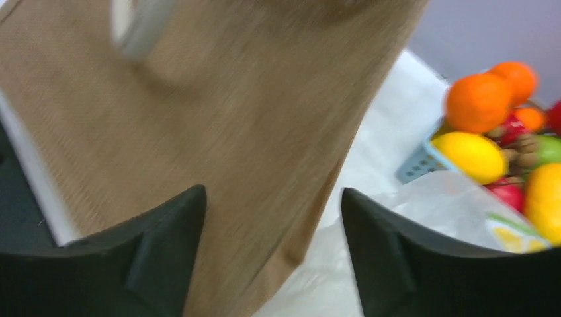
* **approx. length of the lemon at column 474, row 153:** 8.0 cm.
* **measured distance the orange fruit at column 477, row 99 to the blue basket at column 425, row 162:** 9.5 cm.
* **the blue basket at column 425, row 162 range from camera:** 37.1 cm.
